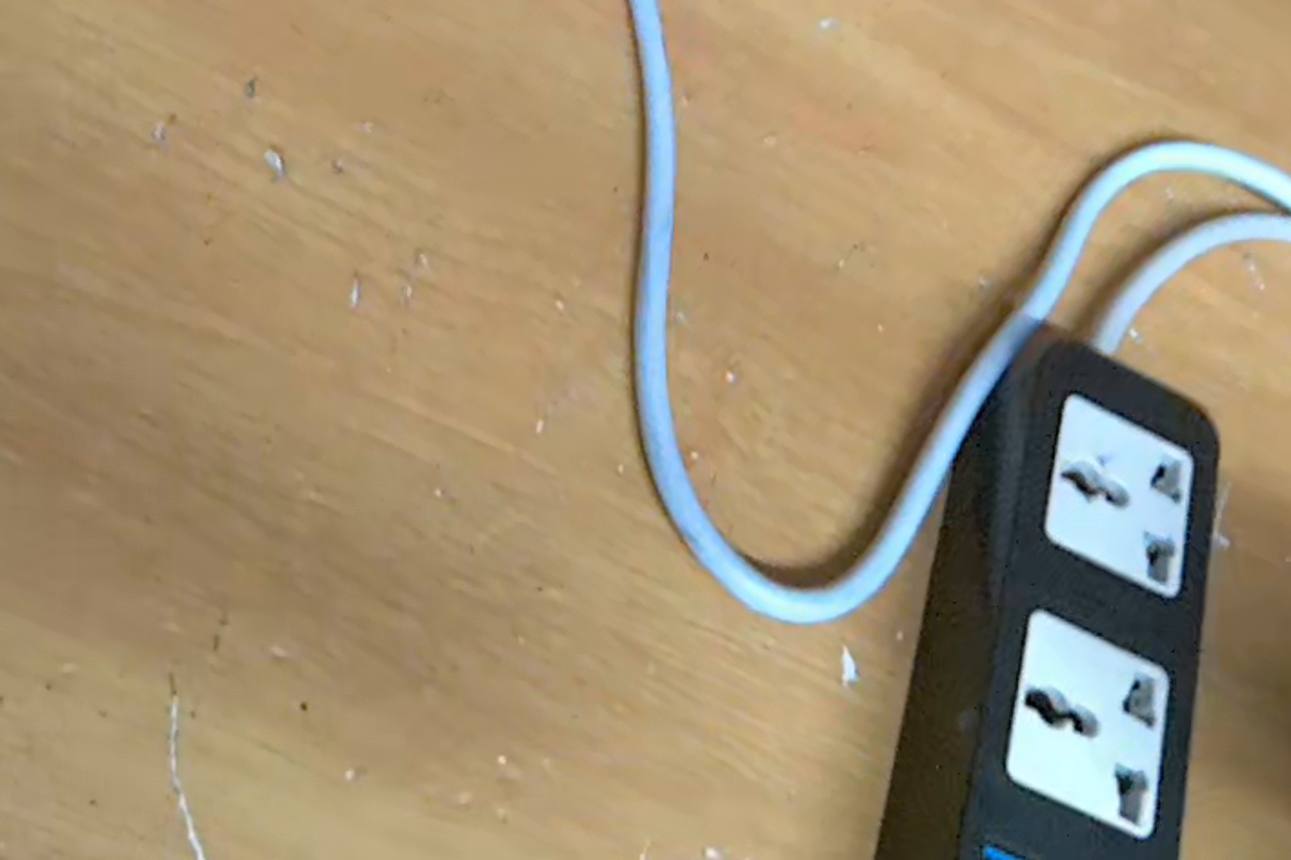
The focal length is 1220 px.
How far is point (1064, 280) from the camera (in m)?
0.318
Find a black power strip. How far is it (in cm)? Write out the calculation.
Pixel: (1037, 791)
Edge pixels: (900, 743), (1185, 777)
Size in the image = √((1185 − 900)² + (777 − 743)²) = 287 px
Physical size ≈ 5.7 cm
Distance = focal length × physical size / size in the image = 1220 × 5.7 / 287 = 24.2 cm
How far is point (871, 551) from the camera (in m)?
0.279
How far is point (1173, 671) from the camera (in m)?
0.260
